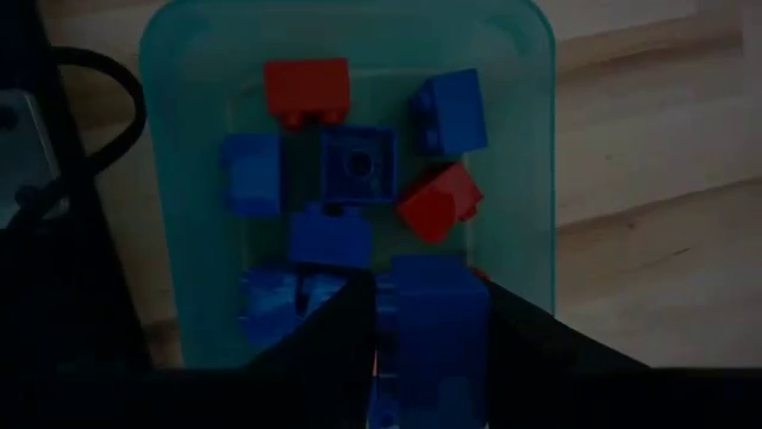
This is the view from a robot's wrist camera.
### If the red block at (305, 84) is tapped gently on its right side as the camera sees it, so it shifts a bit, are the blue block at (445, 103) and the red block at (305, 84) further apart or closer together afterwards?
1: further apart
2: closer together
1

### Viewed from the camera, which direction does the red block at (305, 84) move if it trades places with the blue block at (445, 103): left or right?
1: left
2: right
2

